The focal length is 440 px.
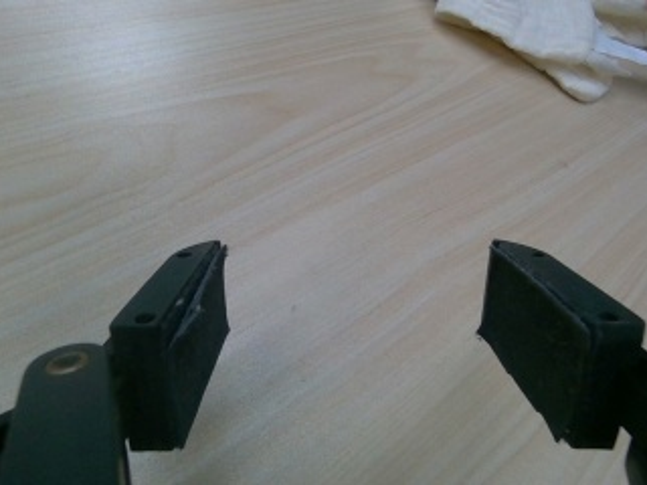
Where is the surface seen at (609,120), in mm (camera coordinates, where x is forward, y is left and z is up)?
(275, -178, 76)

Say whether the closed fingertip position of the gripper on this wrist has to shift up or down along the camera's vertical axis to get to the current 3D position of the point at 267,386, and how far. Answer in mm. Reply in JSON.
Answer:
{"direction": "down", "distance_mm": 38}

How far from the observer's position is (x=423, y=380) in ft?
0.50

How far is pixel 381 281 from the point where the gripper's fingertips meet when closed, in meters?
0.06

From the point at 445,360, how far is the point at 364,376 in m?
0.03

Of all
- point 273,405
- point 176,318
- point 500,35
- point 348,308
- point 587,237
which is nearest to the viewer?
point 176,318

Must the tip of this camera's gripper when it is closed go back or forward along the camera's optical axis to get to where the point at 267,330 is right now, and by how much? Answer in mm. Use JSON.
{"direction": "forward", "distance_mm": 34}

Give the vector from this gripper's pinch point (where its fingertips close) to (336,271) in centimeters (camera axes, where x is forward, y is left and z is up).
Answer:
(5.3, 0.2, -0.4)

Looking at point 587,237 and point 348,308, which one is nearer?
point 348,308

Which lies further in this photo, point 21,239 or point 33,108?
point 33,108

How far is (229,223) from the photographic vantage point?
6.54 inches

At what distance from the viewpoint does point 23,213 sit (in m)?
0.15

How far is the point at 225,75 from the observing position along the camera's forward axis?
209mm

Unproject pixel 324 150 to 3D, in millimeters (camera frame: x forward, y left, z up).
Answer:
(199, 0, 42)

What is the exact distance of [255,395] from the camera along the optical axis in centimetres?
13.6

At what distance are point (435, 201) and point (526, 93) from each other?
0.12m

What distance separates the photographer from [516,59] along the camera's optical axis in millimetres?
287

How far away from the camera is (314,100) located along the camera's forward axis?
0.22m

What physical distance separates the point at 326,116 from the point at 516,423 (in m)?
0.15

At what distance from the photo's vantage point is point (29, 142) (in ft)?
0.53

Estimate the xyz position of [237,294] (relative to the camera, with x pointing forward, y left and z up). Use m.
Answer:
(0.152, 0.030, -0.018)

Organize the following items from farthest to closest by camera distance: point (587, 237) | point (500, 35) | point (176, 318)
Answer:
point (500, 35), point (587, 237), point (176, 318)

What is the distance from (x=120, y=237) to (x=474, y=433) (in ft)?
0.45

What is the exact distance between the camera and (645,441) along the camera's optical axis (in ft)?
0.22

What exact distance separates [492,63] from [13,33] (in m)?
0.26

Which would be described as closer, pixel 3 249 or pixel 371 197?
pixel 3 249

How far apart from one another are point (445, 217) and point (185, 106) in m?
0.12
